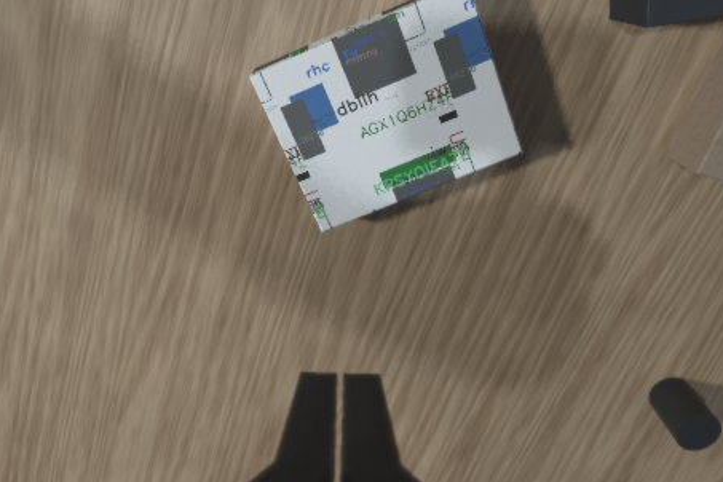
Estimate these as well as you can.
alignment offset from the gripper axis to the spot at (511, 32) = 3in right, then 2in up
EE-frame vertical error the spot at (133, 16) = 2in up
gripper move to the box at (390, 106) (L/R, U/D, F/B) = 1in right, then 1in up, then 7in forward
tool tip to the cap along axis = 7in
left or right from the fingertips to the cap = Right
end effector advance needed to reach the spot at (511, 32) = 8in
